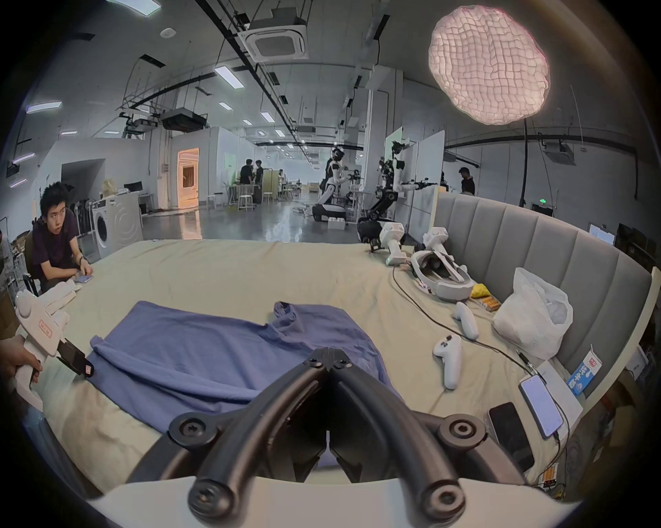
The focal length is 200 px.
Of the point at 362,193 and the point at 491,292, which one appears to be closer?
the point at 491,292

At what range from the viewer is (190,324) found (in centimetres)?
37.4

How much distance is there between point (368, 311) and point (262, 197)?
643.5 centimetres

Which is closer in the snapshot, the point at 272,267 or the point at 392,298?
the point at 392,298

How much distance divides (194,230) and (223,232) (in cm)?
76.4

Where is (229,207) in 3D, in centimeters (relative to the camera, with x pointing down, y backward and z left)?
(-181.8, -550.5, 323.2)

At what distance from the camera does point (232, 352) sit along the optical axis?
1.079 feet

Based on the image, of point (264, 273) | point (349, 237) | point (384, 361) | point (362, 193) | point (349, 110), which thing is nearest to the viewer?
point (384, 361)

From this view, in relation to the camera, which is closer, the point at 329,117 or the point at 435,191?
the point at 435,191

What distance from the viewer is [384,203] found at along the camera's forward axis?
2.574m

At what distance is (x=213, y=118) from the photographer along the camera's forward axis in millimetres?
4947

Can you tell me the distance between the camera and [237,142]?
19.802ft

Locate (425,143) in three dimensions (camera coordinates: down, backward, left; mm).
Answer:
(-1965, -2554, -1533)

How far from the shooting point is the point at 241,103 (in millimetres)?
4788

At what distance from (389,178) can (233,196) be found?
5.306m

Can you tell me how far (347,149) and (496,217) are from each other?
702.7cm

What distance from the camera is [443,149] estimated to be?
2.006 meters

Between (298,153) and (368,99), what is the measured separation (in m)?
3.114

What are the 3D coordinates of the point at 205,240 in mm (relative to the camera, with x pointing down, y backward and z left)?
(-138, -976, 728)

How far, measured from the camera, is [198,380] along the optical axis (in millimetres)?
253

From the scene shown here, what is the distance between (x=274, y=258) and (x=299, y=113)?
25.373 feet

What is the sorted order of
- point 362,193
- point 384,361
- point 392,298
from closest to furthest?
1. point 384,361
2. point 392,298
3. point 362,193

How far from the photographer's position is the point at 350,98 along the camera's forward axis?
201.83 inches
